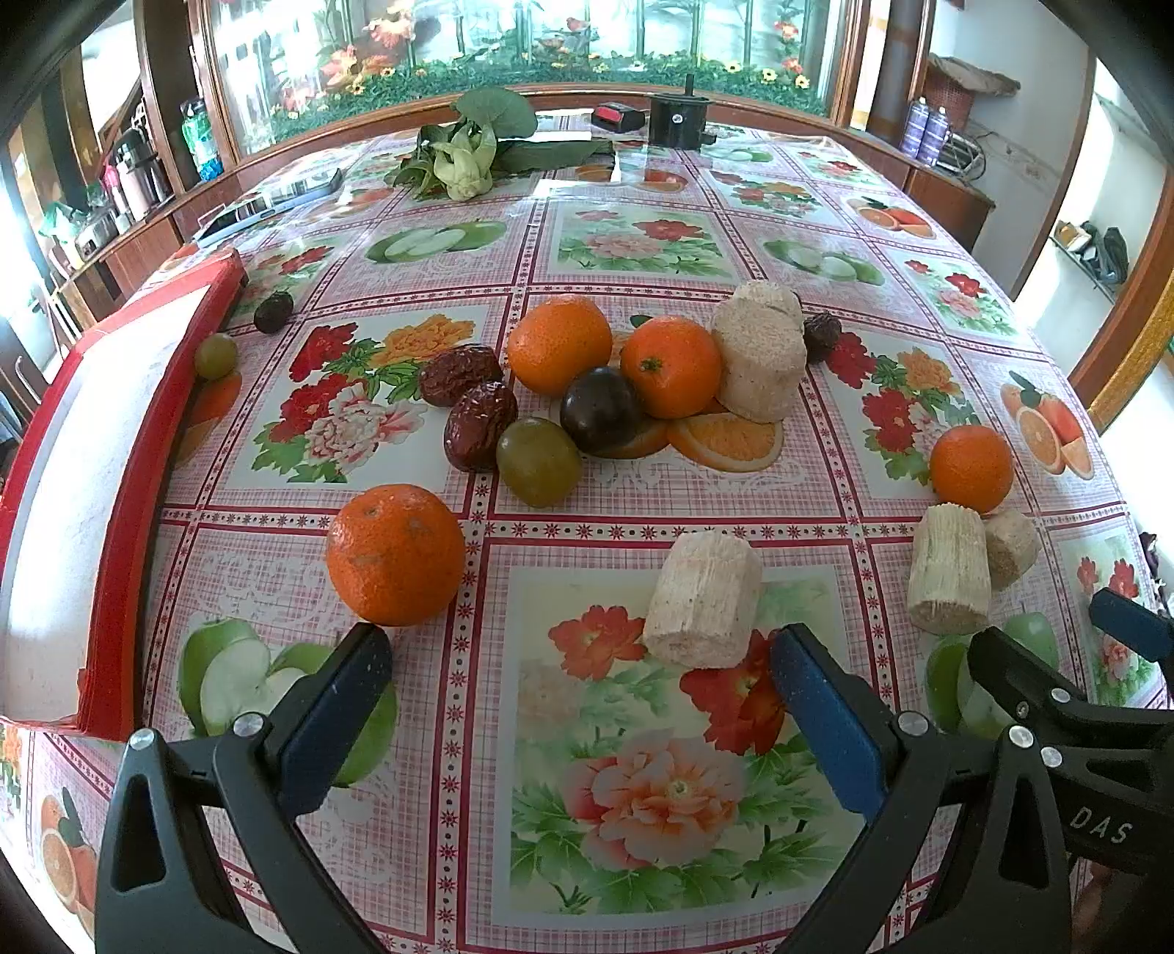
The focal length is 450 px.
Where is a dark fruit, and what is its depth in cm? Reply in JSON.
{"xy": [601, 415], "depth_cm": 12.7}
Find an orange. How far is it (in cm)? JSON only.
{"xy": [393, 544], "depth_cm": 9.6}
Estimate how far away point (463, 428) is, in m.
0.130
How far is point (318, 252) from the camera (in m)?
0.238
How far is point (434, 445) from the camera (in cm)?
14.6
